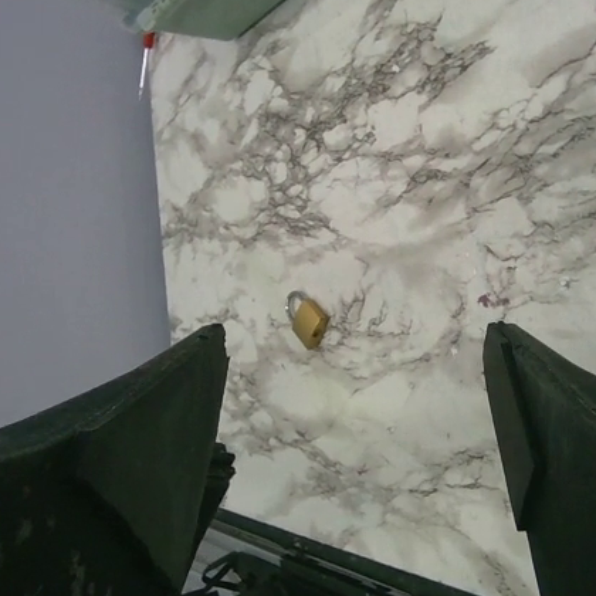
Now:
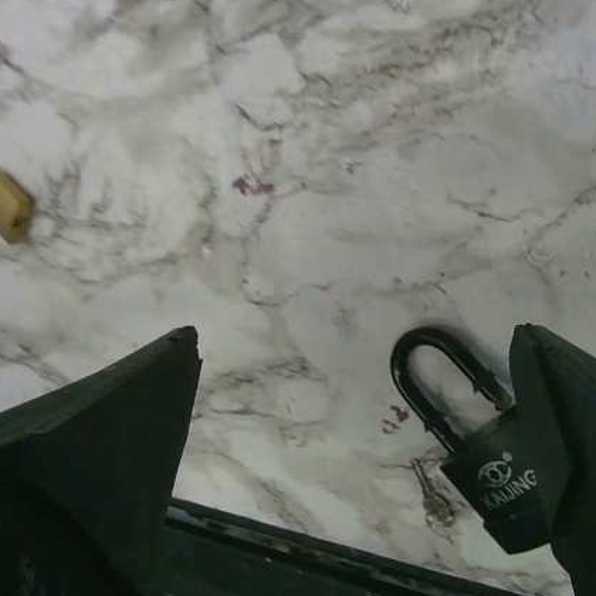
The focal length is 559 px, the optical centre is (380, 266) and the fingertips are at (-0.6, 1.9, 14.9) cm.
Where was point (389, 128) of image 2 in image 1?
out of view
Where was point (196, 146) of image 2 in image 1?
[453, 275]
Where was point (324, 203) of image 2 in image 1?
[547, 310]
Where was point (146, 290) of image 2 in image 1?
[403, 383]
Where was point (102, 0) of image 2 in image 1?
[397, 185]
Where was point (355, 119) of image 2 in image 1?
[571, 250]
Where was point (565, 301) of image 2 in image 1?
out of view
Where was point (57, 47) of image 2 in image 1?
[362, 215]
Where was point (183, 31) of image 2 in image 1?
[450, 200]
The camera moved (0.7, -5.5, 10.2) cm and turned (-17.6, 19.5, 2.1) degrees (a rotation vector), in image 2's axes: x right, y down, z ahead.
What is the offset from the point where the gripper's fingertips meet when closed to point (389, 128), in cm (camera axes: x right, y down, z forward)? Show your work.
In image 1: out of view, so can't triangulate
Depth ≈ 23.1 cm
Right of the camera = (x - centre x) * depth / focal length = (389 - 380) * 23.1 / 559 = 0.4 cm
Down from the camera = (y - centre y) * depth / focal length = (128 - 266) * 23.1 / 559 = -5.7 cm
Offset = (right, down, depth) - fingertips = (0.4, -5.7, 23.1) - (-0.6, 1.9, 14.9) = (1.0, -7.6, 8.2) cm
If I closed now, would that point be between the fingertips? no
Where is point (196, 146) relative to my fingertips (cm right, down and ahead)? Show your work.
In image 1: (453, 275)
Lens distortion: small
Without the rotation = (453, 275) rotated by (17.6, -19.5, -2.1) degrees = (255, 96)
Disparity in x = 255 - 196 = 59 px
Pixels from centre = 255 - 380 = -125 px
Depth = (focal length * move right - pixels from centre * move ahead) / disparity = (559 * 0.7 - (-125) * 10.2) / 59 = (391.3 - (-1275)) / 59 = 1666.3 / 59 = 28.2 cm
Right of the camera = (x - centre x) * depth / focal length = (196 - 380) * 28.2 / 559 = -9.3 cm
Down from the camera = (y - centre y) * depth / focal length = (146 - 266) * 28.2 / 559 = -6.1 cm
Offset = (right, down, depth) - fingertips = (-9.3, -6.1, 28.2) - (-0.6, 1.9, 14.9) = (-8.7, -8.0, 13.3) cm
If I closed now, would that point be between the fingertips? no
